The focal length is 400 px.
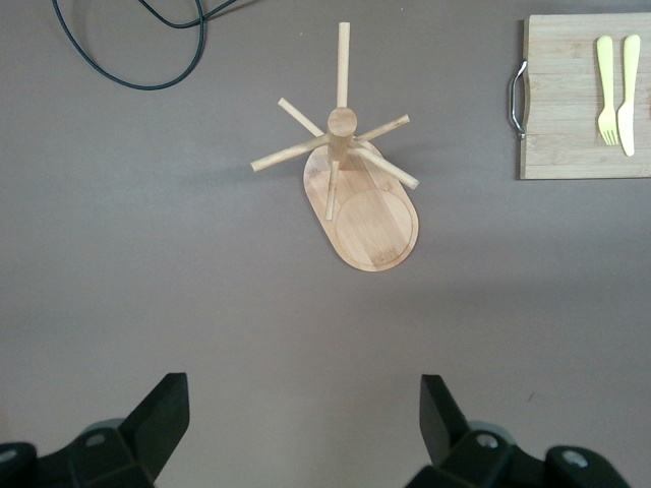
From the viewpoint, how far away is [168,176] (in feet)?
2.003

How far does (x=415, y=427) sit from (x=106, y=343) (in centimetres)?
52.7

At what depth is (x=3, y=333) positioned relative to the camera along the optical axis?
0.631 m

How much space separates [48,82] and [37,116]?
0.176ft

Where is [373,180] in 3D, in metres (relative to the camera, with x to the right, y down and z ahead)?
(0.069, -0.104, 0.604)

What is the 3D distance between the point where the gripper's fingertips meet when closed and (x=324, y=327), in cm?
47.7

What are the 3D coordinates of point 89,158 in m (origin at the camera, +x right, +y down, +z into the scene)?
(-0.372, -0.140, 0.606)

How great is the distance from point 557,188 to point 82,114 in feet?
2.451

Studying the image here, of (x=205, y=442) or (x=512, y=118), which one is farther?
(x=205, y=442)

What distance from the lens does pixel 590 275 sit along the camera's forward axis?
2.073 ft

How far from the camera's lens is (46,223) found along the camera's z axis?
0.615 meters

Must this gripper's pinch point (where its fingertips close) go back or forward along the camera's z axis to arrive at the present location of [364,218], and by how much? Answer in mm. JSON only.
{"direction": "forward", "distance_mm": 446}

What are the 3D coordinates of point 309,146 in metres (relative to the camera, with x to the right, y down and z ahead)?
(-0.018, -0.095, 0.368)

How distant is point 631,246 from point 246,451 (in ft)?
2.341

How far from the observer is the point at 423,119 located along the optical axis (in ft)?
1.986

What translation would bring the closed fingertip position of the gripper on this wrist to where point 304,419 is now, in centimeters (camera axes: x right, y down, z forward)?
(-3.0, 22.2, 48.8)

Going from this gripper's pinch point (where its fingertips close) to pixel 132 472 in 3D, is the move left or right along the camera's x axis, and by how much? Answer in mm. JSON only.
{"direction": "left", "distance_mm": 33}

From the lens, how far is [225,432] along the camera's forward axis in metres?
0.654

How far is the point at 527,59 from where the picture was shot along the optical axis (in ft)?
1.911

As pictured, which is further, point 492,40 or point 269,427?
point 269,427

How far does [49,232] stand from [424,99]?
62.2cm

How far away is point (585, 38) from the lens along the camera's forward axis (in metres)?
0.578

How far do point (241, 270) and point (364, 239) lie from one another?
20.1cm

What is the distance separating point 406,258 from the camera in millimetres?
626
